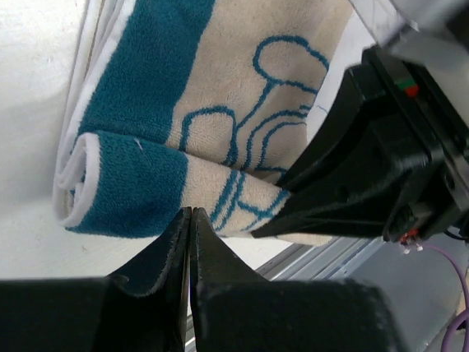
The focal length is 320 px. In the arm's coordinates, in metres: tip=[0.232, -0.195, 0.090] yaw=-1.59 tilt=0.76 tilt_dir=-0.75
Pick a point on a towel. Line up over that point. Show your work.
Towel: pixel (204, 53)
Spot straight below the gripper: (183, 202)
Offset right in the picture: about 0.035 m
Offset up in the picture: about 0.070 m
Picture right, in the arm's axes = (cos(yaw), sin(yaw)) = (cos(-1.59), sin(-1.59)) = (-0.019, -1.000)
Picture up, in the arm's axes = (-sin(yaw), cos(yaw)) = (1.000, -0.019)
Move = offset right * picture right + offset up * picture up = 0.035 * (-0.019, -1.000) + 0.070 * (1.000, -0.019) = (0.069, -0.036) m
New position = tip + move = (0.232, -0.195) + (0.069, -0.036) = (0.301, -0.231) m
Length of the move = sqrt(0.069^2 + (-0.036)^2) = 0.078 m
Lined up before moving (within 0.02 m)? 0.078 >= 0.02, so no
